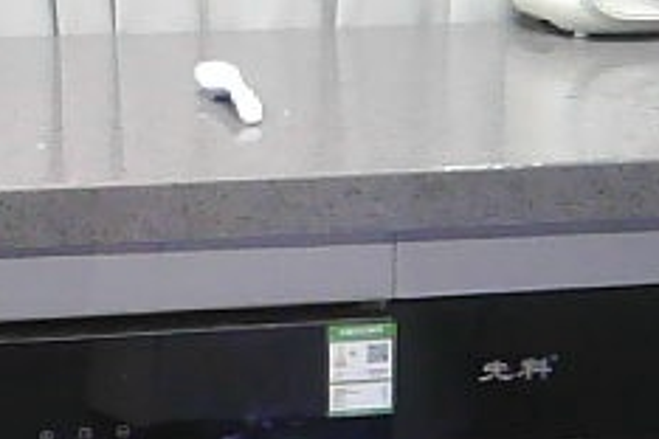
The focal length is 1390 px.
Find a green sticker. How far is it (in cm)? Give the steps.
Pixel: (361, 361)
Endpoints: (361, 322), (361, 415)
Size in the image = 415 - 322 = 93 px
Actual size ≈ 6.5 cm
Distance from the camera = focal length * actual size / size in the image = 1390 * 6.5 / 93 = 97.2 cm
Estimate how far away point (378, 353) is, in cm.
91.8
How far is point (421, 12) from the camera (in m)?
1.506
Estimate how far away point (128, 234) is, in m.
0.873
